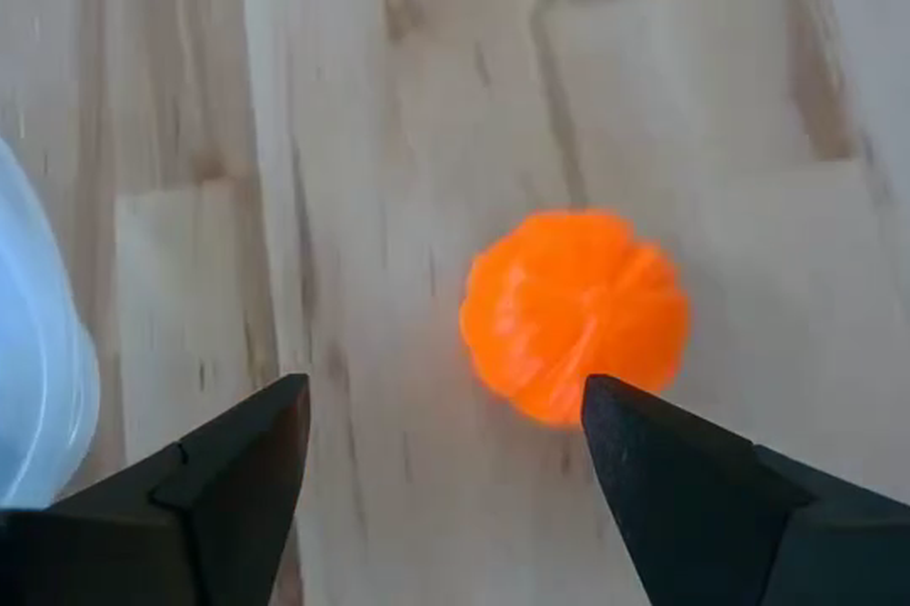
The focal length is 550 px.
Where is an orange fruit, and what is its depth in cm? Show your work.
Pixel: (577, 337)
Edge pixels: (471, 359), (675, 267)
Span in pixels = √((675 − 471)² + (359 − 267)²) = 224 px
Physical span ≈ 5.3 cm
Distance = focal length × physical span / span in pixels = 550 × 5.3 / 224 = 13.0 cm
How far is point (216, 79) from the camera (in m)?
0.171
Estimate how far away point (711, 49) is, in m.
0.171
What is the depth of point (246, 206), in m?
0.163
